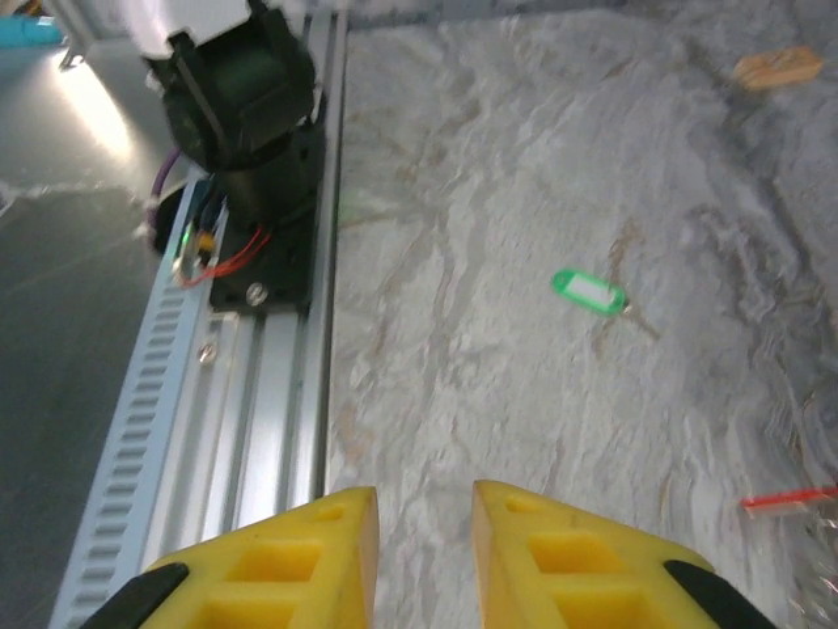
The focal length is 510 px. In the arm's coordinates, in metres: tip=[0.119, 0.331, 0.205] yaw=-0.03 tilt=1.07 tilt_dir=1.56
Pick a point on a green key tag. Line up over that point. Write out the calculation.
Green key tag: pixel (580, 287)
Spot straight below the gripper: (444, 615)
Offset right in the image ~ 0.100 m
Offset up in the image ~ 0.188 m
Image right, in the arm's axes = (cos(yaw), sin(yaw)) = (cos(-0.03), sin(-0.03)) = (1.000, -0.030)
Image up, in the arm's axes = (-sin(yaw), cos(yaw)) = (0.030, 1.000)
Move = offset right * image right + offset up * image up = 0.100 * (1.000, -0.030) + 0.188 * (0.030, 1.000) = (0.106, 0.185) m
Goal = tip + move = (0.119, 0.331) + (0.106, 0.185) = (0.225, 0.516) m
Length of the move = sqrt(0.106**2 + 0.185**2) = 0.213 m
Lined up to begin with (within 0.02 m)? 0.213 >= 0.02, so no
